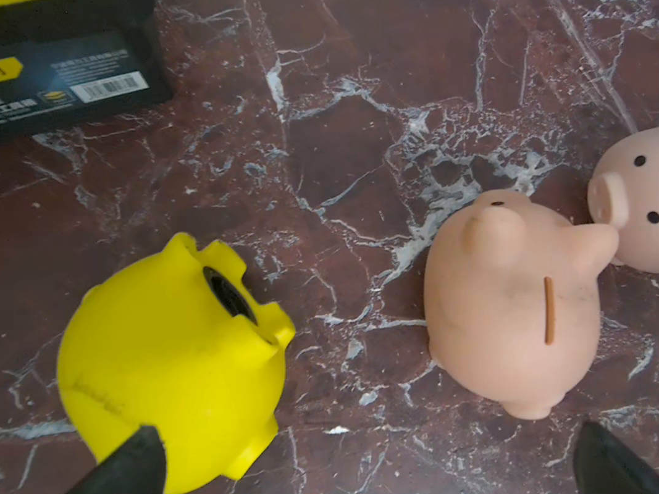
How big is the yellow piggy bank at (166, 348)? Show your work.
Physical span ≈ 11.0 cm
Opposite edges: (116, 274), (247, 469)
Span in pixels = sqrt((247 - 116)^2 + (469 - 274)^2) = 235 px
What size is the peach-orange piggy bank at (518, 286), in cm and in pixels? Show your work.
Physical span ≈ 10.6 cm
Opposite edges: (479, 395), (546, 208)
Span in pixels = sqrt((546 - 479)^2 + (395 - 208)^2) = 199 px
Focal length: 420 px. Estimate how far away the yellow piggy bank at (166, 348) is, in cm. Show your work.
Distance = focal length * physical span / span in pixels = 420 * 11.0 / 235 = 19.7 cm
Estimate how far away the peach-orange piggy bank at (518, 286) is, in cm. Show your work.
Distance = focal length * physical span / span in pixels = 420 * 10.6 / 199 = 22.4 cm
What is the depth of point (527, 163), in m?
0.357
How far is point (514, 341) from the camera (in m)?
0.216
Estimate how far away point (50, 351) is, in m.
0.265
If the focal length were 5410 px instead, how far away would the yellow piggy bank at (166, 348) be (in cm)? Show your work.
Distance = focal length * physical span / span in pixels = 5410 * 11.0 / 235 = 253.2 cm
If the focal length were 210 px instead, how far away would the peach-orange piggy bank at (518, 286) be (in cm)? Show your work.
Distance = focal length * physical span / span in pixels = 210 * 10.6 / 199 = 11.2 cm
